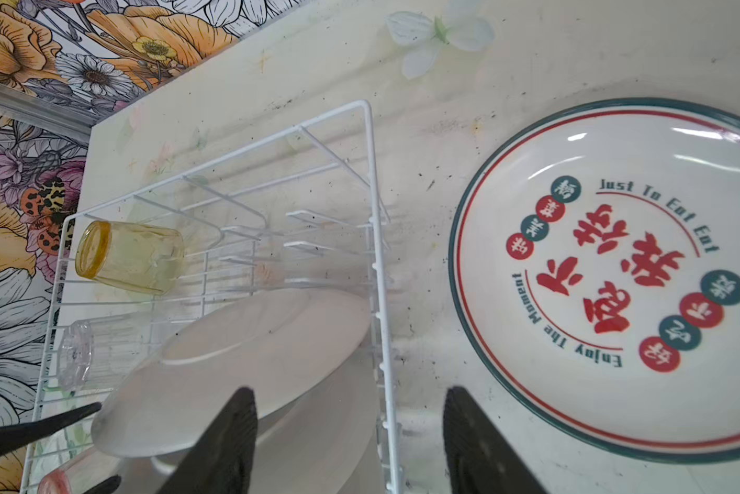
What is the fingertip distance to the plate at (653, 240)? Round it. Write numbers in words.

Twenty-three centimetres

